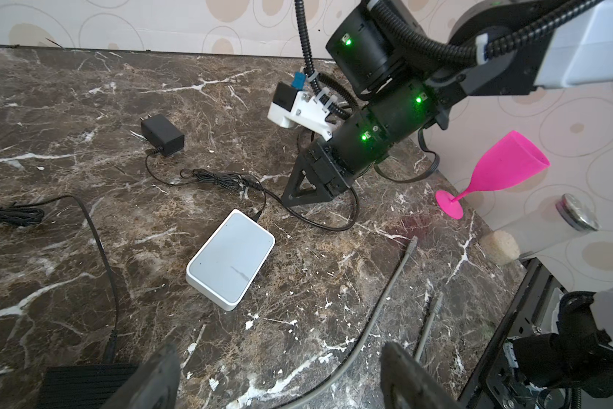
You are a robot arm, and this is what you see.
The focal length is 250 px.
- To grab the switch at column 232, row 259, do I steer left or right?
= left
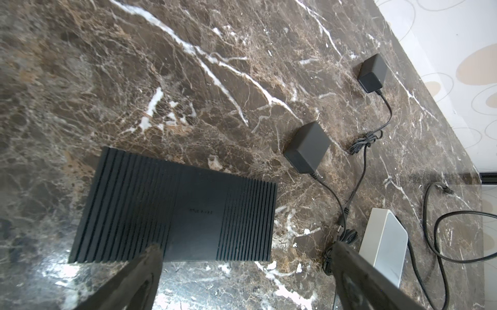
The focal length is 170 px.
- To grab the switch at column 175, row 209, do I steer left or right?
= left
